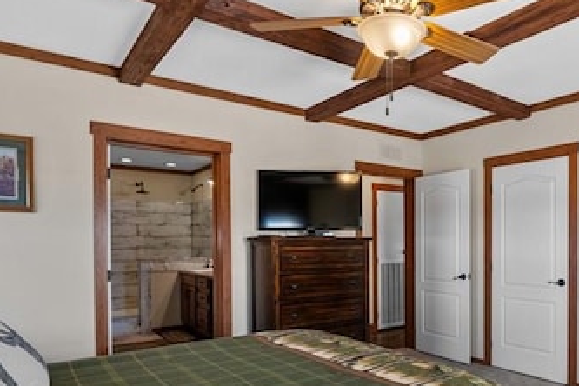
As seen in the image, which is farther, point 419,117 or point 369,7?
point 419,117

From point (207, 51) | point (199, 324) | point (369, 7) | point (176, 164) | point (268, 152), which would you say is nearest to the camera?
point (369, 7)

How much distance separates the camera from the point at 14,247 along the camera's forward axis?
3.51m

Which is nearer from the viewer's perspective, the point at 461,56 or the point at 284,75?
the point at 461,56

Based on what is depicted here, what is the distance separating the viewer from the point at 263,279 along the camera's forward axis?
408cm

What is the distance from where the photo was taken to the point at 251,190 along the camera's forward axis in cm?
437

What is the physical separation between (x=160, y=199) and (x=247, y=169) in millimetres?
3825

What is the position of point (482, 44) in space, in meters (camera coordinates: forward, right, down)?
(2.29, 0.96, -0.73)

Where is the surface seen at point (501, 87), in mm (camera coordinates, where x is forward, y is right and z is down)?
(3633, 1700, -840)

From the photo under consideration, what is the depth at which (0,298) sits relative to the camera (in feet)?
11.3

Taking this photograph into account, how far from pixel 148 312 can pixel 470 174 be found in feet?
14.7

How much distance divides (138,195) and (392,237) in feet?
12.7

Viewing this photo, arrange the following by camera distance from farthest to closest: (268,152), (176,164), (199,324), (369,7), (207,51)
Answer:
(176,164) > (199,324) > (268,152) > (207,51) > (369,7)

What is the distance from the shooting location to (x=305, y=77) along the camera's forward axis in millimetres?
3760

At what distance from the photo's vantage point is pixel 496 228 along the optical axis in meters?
4.31

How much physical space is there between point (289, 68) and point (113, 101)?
132 cm

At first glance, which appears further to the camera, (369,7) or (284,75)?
(284,75)

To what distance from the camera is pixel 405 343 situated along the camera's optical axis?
17.1 ft

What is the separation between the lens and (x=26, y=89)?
364 cm

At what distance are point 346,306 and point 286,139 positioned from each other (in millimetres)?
1640

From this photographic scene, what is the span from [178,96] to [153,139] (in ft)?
1.37

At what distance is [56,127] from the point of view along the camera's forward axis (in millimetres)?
3704

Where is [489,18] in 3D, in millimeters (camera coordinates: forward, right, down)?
(2580, 1118, -964)
